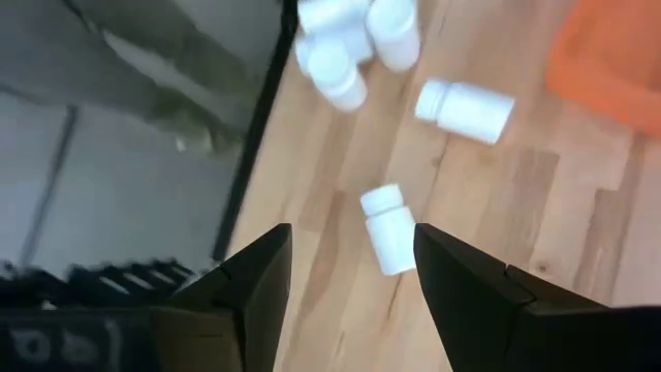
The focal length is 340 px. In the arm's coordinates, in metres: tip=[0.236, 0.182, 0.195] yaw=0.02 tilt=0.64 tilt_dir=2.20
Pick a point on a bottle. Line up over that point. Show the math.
Bottle: at (469, 109)
Going straight down, the gripper lands at: (430, 239)
Offset right in the picture ≈ 0.038 m
Offset up in the picture ≈ 0.103 m
Picture right, in the arm's axes = (cos(yaw), sin(yaw)) = (cos(0.02), sin(0.02)) = (1.000, 0.020)
Picture up, in the arm's axes = (-sin(yaw), cos(yaw)) = (-0.020, 1.000)
Move = offset right × picture right + offset up × picture up = 0.038 × (1.000, 0.020) + 0.103 × (-0.020, 1.000) = (0.036, 0.104) m
Target = tip + move = (0.236, 0.182) + (0.036, 0.104) = (0.272, 0.286) m
Length of the move = √(0.036² + 0.104²) = 0.110 m
Lined up already (within 0.02 m)? 0.110 ≥ 0.02, so no
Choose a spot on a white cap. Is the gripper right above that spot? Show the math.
White cap: at (435, 89)
Going straight down, the gripper lands at: (430, 239)
Offset right in the picture ≈ 0.013 m
Offset up in the picture ≈ 0.124 m
Picture right, in the arm's axes = (cos(yaw), sin(yaw)) = (cos(0.02), sin(0.02)) = (1.000, 0.020)
Picture up, in the arm's axes = (-sin(yaw), cos(yaw)) = (-0.020, 1.000)
Move = offset right × picture right + offset up × picture up = 0.013 × (1.000, 0.020) + 0.124 × (-0.020, 1.000) = (0.011, 0.124) m
Target = tip + move = (0.236, 0.182) + (0.011, 0.124) = (0.247, 0.306) m
Length of the move = √(0.011² + 0.124²) = 0.124 m
Lined up (within 0.02 m)? 0.124 ≥ 0.02, so no
